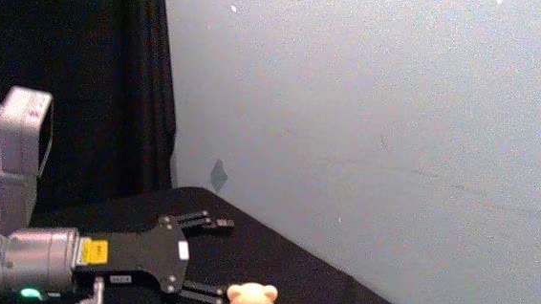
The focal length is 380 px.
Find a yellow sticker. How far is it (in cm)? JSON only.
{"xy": [94, 249], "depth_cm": 32.7}
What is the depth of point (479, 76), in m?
0.364
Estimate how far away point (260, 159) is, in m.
0.678
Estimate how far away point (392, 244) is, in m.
0.480
